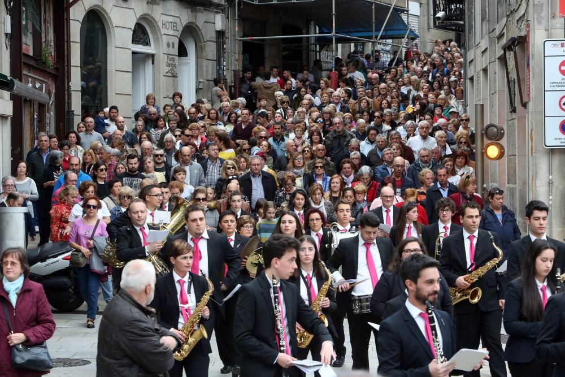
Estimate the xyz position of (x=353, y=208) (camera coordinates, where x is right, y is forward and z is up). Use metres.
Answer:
(1.09, 28.53, -0.31)

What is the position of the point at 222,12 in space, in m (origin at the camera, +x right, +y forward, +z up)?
(-1.98, 62.27, 5.83)

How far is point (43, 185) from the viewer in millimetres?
34577

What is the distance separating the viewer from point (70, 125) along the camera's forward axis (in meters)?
46.8

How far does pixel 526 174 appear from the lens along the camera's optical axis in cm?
3275

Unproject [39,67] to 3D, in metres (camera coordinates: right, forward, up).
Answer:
(-5.69, 44.07, 2.84)

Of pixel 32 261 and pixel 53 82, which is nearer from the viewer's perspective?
pixel 32 261

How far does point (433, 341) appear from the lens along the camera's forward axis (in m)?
11.7

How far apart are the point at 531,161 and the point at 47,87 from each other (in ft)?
66.3

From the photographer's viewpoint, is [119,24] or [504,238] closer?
[504,238]

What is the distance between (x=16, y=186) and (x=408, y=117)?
1136cm

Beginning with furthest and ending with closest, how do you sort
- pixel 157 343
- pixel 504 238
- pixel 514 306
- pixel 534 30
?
pixel 534 30 > pixel 504 238 > pixel 514 306 > pixel 157 343

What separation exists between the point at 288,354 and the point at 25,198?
18.9 meters

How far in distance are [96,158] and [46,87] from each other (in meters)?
11.8

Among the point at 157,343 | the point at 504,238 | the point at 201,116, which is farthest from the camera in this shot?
the point at 201,116

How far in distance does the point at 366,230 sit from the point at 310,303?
6.42ft

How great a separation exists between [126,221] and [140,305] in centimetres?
896

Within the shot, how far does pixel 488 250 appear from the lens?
63.3ft

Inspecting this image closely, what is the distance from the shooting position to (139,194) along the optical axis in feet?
78.2

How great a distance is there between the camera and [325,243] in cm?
2200

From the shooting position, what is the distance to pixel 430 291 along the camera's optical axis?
11.6m

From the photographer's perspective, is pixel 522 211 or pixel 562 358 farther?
pixel 522 211

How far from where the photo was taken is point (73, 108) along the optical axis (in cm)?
4900
